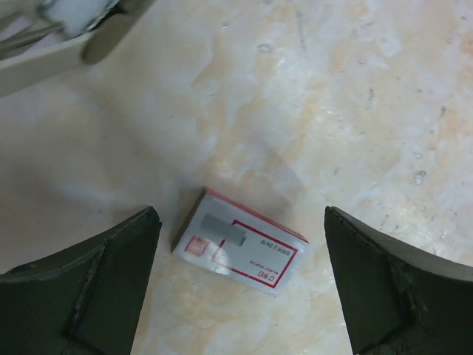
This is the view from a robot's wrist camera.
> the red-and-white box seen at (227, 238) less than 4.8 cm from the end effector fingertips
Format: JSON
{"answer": true}
